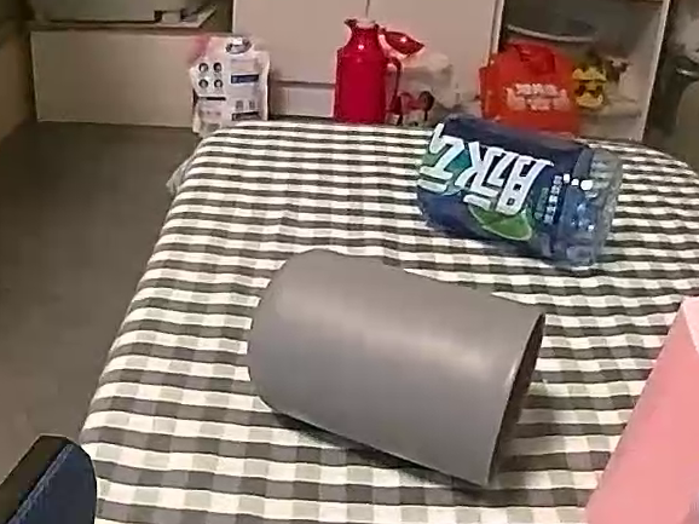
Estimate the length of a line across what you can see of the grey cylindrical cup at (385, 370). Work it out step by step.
Physical size ≈ 6.9 cm
Endpoints: (362, 448), (415, 273)
Size in the image = √((415 − 362)² + (448 − 273)²) = 183 px
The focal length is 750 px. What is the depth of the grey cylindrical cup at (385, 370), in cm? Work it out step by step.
Depth = focal length × physical size ÷ size in the image = 750 × 6.9 ÷ 183 = 28.3 cm
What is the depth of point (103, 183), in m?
1.613
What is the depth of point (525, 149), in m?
0.422
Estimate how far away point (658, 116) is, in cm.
222.5
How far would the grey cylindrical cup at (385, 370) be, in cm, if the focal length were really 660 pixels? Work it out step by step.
Depth = focal length × physical size ÷ size in the image = 660 × 6.9 ÷ 183 = 24.9 cm
